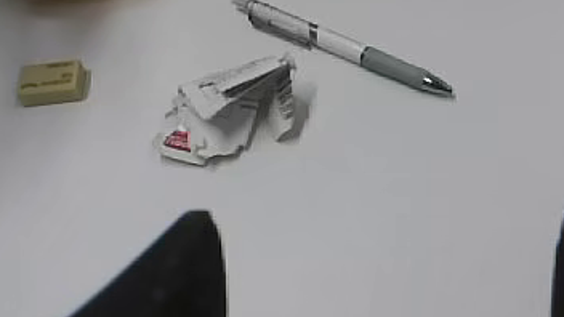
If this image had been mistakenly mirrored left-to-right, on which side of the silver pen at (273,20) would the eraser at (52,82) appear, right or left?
right
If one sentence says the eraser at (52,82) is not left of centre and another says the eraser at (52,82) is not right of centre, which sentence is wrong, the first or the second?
the first
